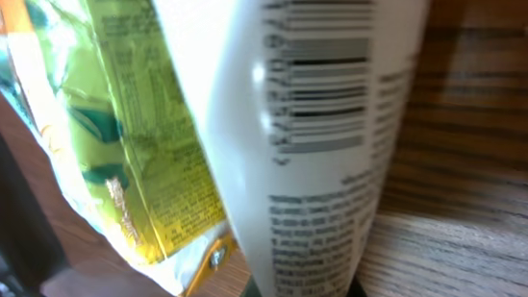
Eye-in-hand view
Lining my fingers up with the green packet at (89, 87) takes a sideways move of 58 mm left.
In this image, the depth of the green packet at (89, 87) is roughly 83 mm.
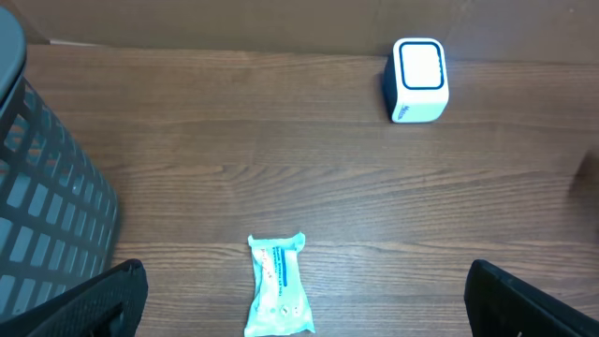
Lining my fingers up with the teal packet at (279, 317) takes a sideways move of 26 mm left.
In this image, the depth of the teal packet at (279, 317) is roughly 366 mm.
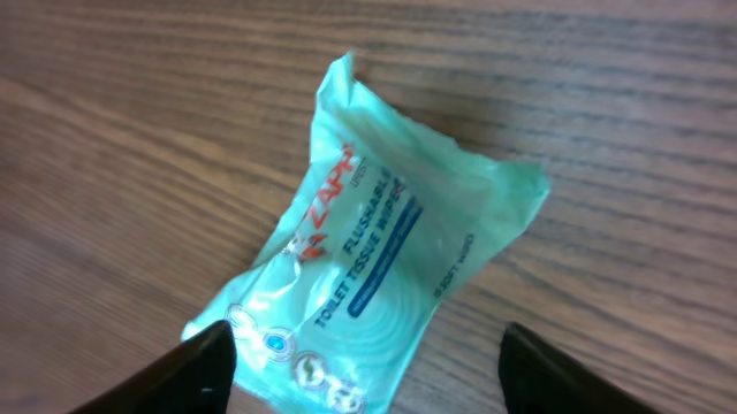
Lining my fingers up with the teal packet at (410, 207) takes a sideways move of 13 mm right.
In this image, the depth of the teal packet at (410, 207) is roughly 109 mm.
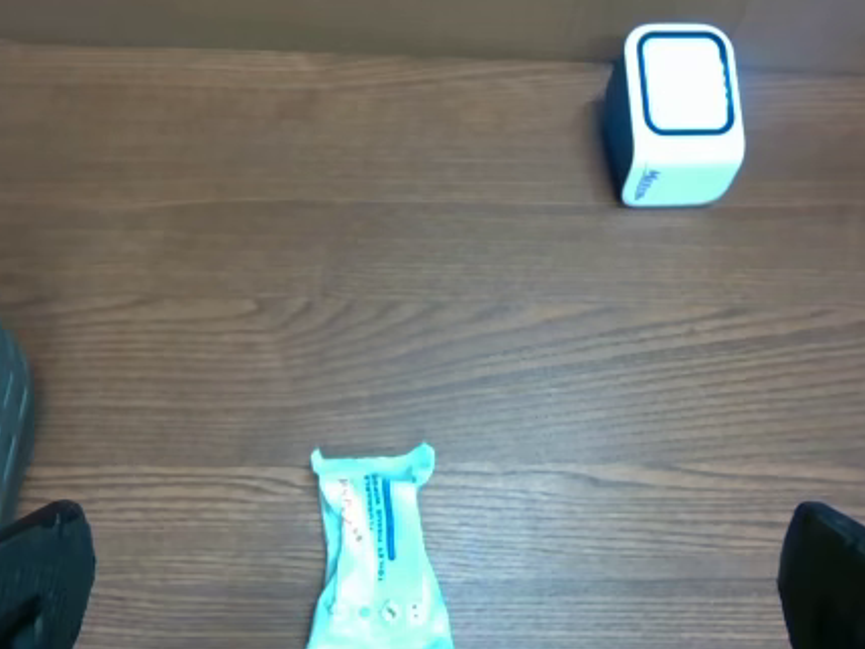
Lining my fingers up with the teal packet at (378, 627) takes a sideways move of 27 mm left.
In this image, the depth of the teal packet at (378, 627) is roughly 375 mm.
